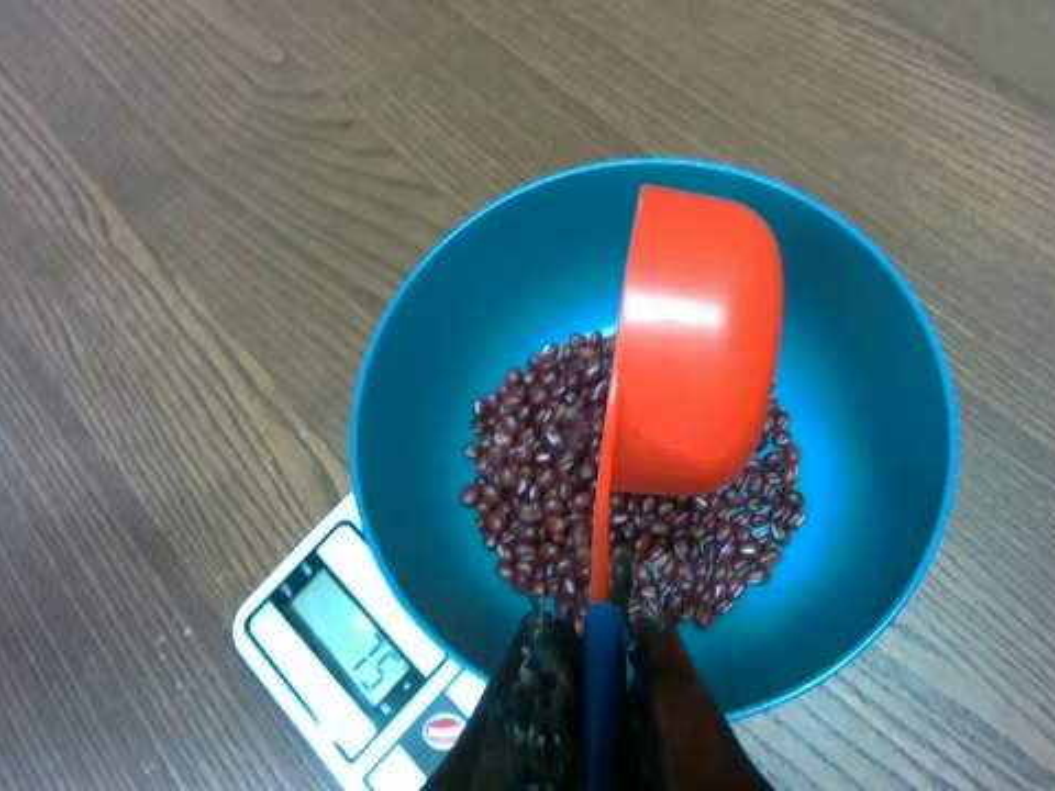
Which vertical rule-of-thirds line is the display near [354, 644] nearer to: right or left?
left

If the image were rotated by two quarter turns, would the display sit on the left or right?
right

